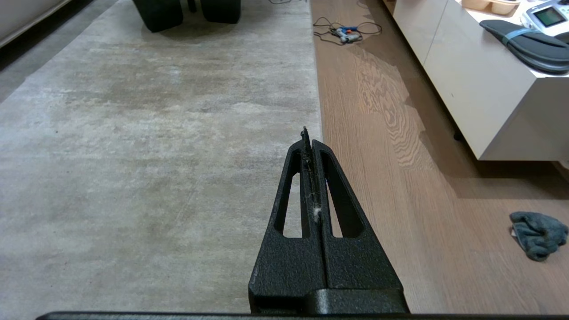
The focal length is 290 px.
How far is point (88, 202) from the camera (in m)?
0.916
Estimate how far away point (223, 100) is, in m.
1.277
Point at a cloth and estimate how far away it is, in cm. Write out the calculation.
Location: (537, 233)
Endpoints: (518, 244), (552, 217)
Apparent size = sqrt((552 - 518)**2 + (244 - 217)**2) = 43 px
Physical size ~ 11.4 cm
Distance from the camera = focal length * physical size / apparent size = 290 * 11.4 / 43 = 76.9 cm
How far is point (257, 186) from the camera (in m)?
0.957
